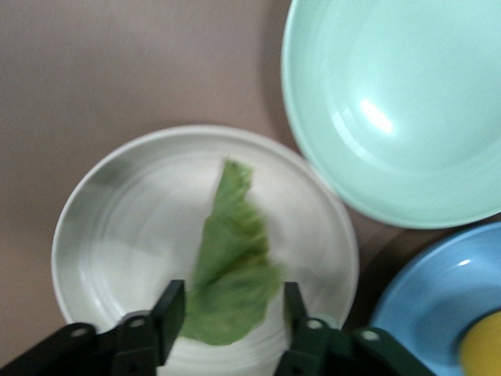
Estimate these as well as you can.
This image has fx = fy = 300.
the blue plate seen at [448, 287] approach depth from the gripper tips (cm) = 5.7
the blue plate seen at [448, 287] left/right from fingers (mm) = right: 154
